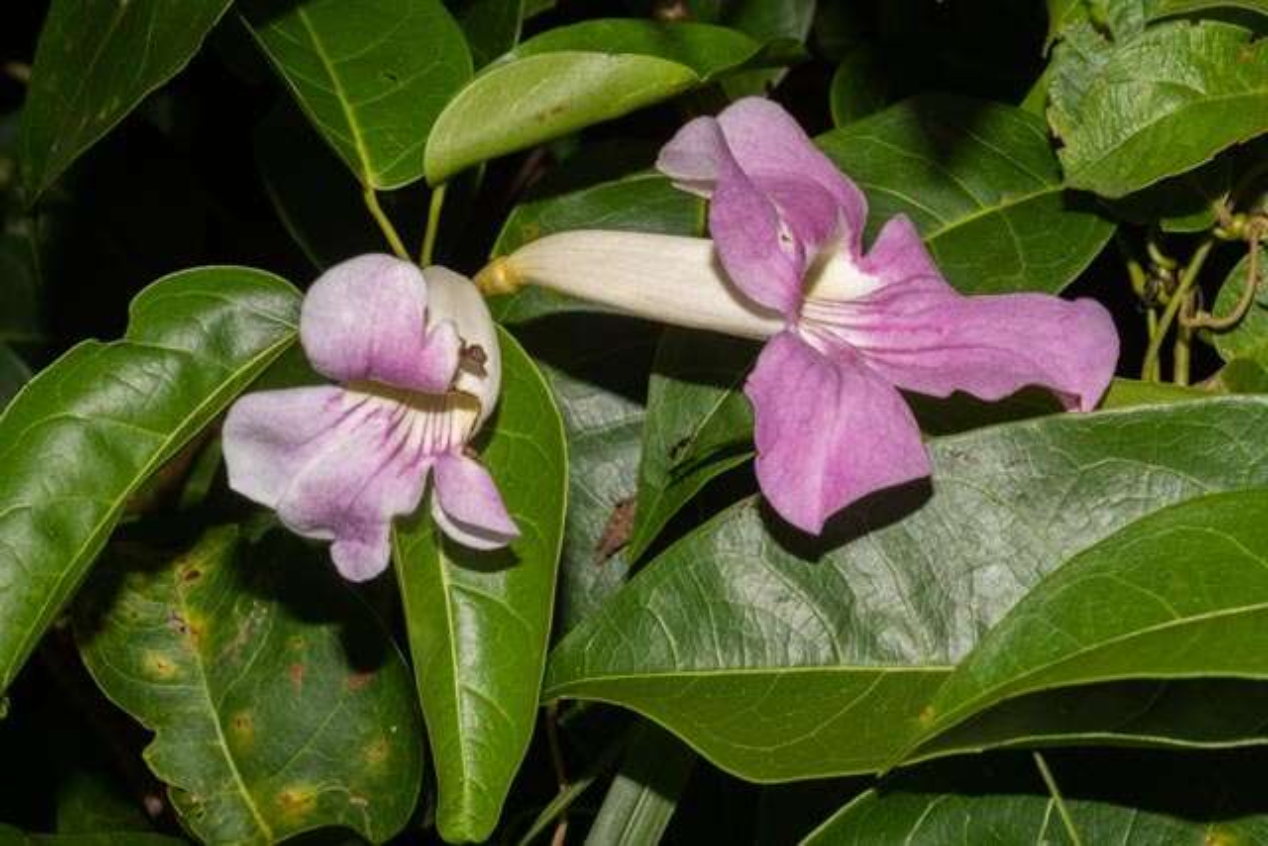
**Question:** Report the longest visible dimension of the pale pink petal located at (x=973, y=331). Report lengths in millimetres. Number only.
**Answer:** 36

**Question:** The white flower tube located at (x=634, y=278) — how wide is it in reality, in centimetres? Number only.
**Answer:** 1.1

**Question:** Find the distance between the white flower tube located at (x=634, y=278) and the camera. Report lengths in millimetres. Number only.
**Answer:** 374

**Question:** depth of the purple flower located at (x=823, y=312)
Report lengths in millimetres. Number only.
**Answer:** 378

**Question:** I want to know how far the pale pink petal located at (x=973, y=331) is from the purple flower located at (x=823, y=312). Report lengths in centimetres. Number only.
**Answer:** 2.3

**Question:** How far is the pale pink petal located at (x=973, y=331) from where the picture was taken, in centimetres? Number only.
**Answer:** 36.6

